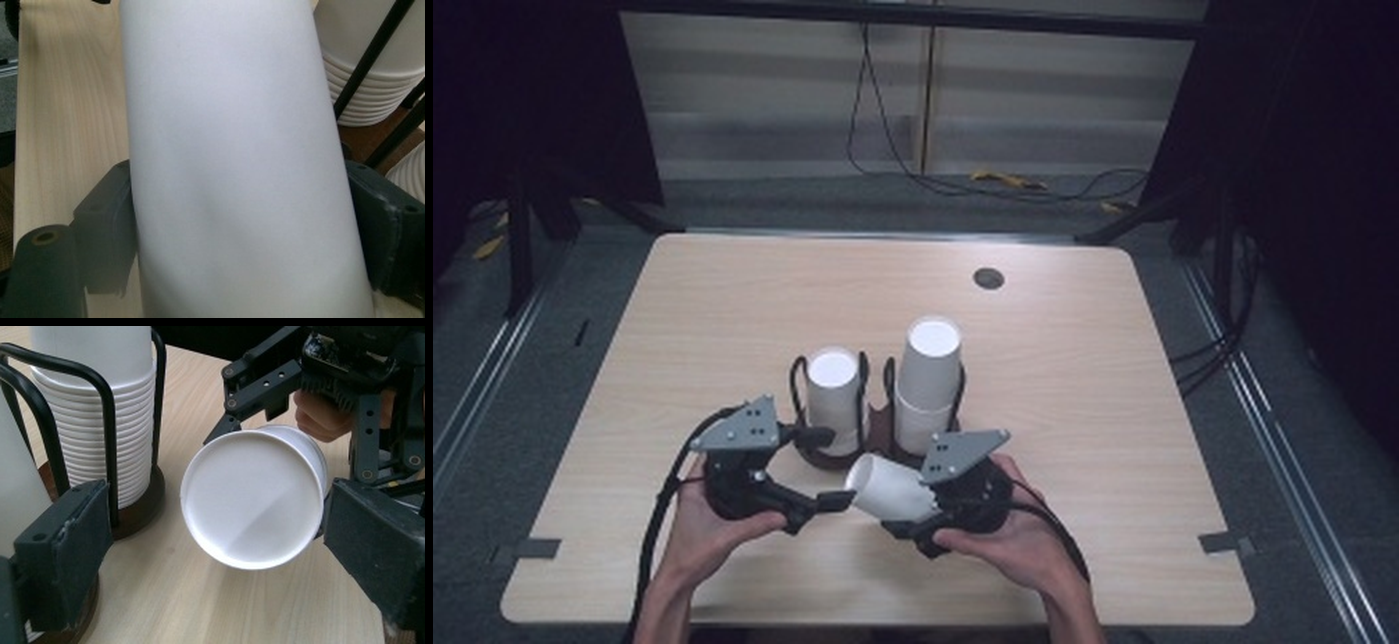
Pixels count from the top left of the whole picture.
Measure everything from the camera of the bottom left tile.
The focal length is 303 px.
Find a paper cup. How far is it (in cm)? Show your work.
Location: (251, 500)
Endpoints: (243, 429), (269, 568)
Apparent span = sqrt((269 - 243)**2 + (568 - 429)**2) = 141 px
Physical span ~ 5.3 cm
Depth = focal length * physical span / apparent span = 303 * 5.3 / 141 = 11.4 cm
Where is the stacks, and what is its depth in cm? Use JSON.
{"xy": [81, 421], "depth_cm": 17.2}
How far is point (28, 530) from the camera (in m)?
0.068
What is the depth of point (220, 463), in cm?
12.0
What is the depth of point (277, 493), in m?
0.114
